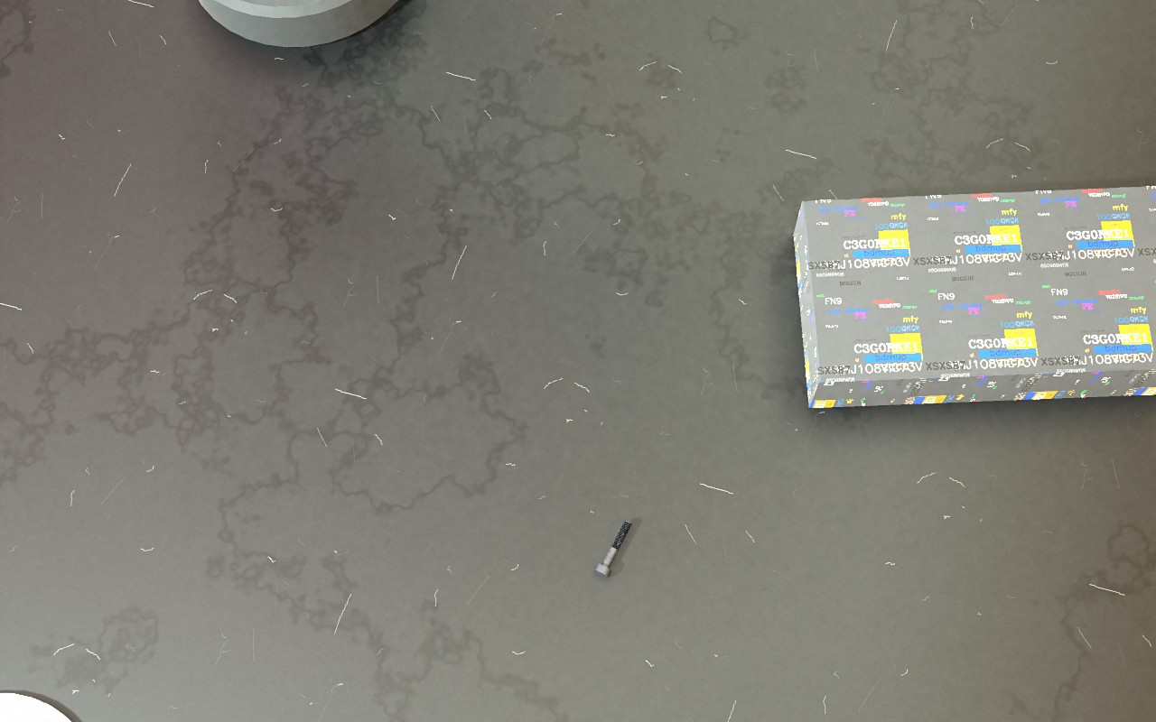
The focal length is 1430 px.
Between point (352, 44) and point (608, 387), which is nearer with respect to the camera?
point (608, 387)

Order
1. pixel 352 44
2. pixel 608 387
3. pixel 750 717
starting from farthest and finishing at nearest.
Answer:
pixel 352 44 → pixel 608 387 → pixel 750 717

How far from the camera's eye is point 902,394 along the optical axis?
658 millimetres

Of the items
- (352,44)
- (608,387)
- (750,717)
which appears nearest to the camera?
(750,717)

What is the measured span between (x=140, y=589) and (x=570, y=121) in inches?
12.19

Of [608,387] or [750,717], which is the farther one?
[608,387]

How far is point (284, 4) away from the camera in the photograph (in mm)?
717

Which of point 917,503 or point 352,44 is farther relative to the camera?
point 352,44

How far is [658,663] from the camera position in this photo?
635 mm

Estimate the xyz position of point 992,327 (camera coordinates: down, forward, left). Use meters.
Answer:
(-0.015, 0.643, -0.187)

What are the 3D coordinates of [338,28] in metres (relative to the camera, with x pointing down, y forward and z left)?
(-0.172, 0.736, 0.124)

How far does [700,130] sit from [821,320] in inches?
5.32

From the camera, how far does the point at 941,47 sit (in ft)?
2.42

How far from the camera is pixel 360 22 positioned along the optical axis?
74.1 cm

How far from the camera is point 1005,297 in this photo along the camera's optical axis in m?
0.65

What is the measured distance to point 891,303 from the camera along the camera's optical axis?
2.126 feet

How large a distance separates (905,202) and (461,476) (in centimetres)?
24.3

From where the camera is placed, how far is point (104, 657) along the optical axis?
2.114 feet

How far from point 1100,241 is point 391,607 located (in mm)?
365

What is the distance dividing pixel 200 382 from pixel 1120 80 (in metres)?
0.48

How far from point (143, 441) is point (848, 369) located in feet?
1.09

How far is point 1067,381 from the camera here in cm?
64.6

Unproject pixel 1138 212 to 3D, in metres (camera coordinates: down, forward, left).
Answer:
(-0.069, 0.659, -0.259)
